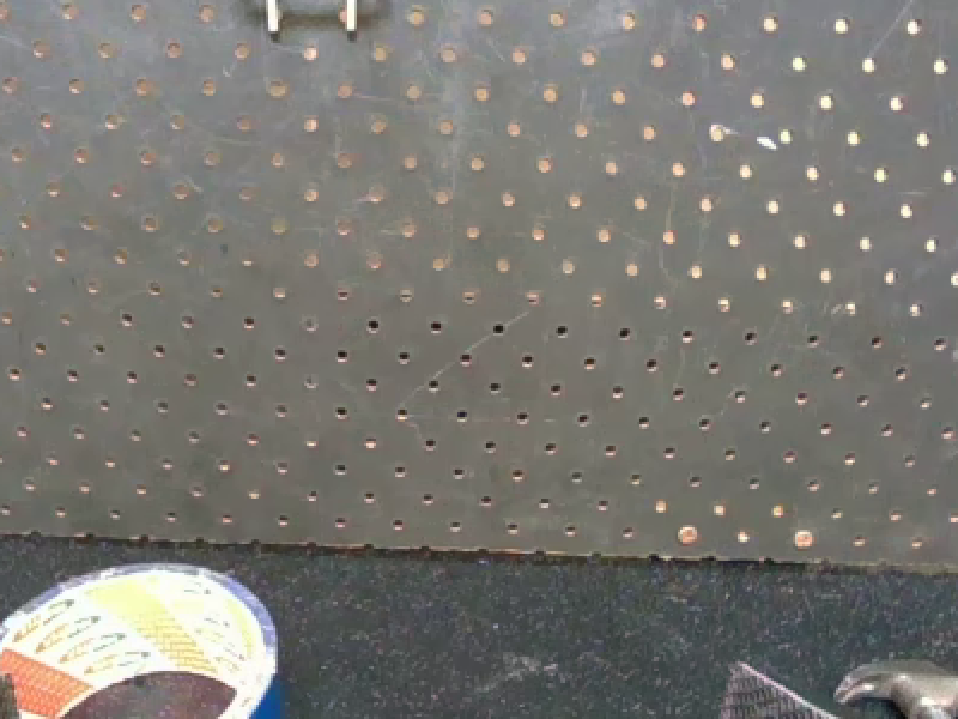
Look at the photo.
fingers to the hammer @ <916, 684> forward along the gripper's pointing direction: 13.0 centimeters
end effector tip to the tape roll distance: 21.0 centimeters
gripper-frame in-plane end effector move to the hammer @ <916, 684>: Right 18.8 centimeters and down 13.1 centimeters
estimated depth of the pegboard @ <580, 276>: 31.6 centimeters
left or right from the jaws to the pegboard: Right
